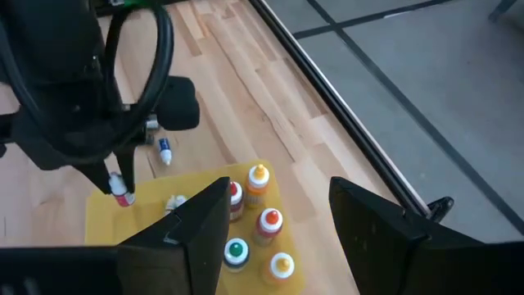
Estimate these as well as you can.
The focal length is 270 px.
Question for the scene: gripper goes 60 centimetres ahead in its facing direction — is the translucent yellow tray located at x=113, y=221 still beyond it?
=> no
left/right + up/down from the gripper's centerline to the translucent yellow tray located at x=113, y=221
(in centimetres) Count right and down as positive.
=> [-23, 19]
